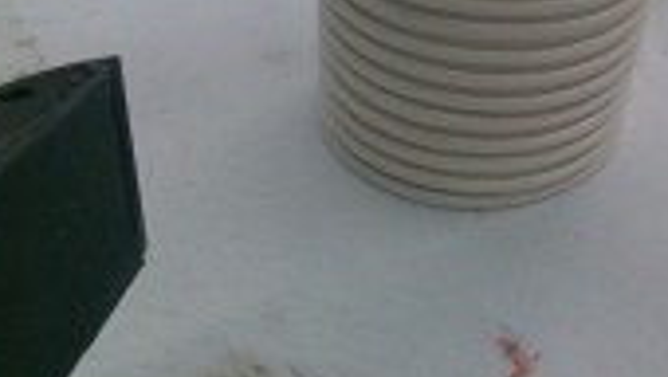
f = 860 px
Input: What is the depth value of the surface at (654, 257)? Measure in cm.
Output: Roughly 16.9 centimetres.
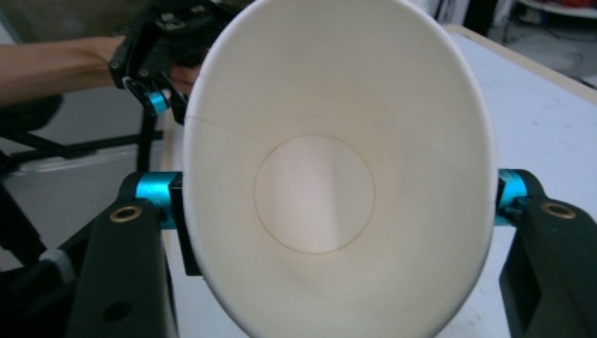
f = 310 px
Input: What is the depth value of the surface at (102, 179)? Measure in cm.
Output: Roughly 121.2 centimetres.
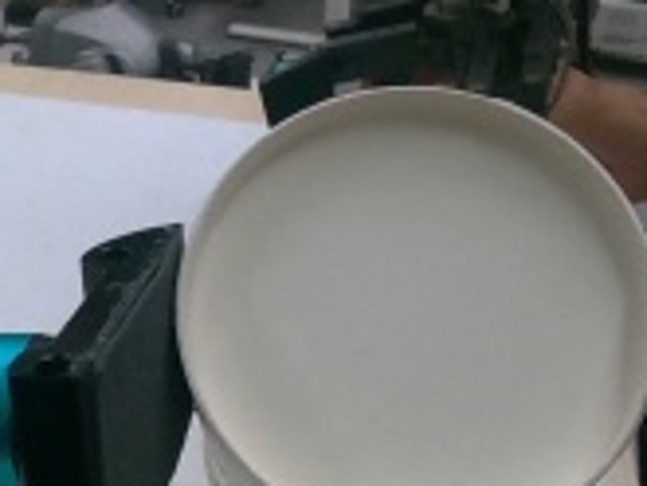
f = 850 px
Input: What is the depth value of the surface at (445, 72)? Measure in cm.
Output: Roughly 39.5 centimetres.
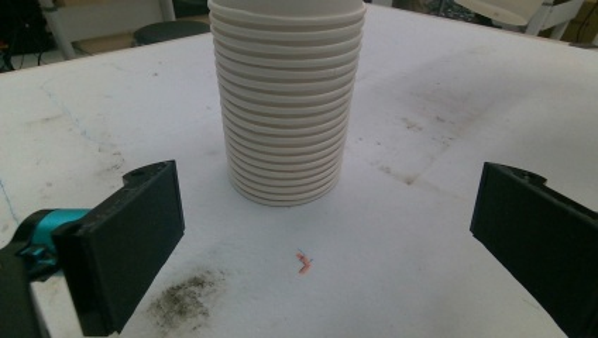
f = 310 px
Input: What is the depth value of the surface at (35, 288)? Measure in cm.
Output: Roughly 11.8 centimetres.
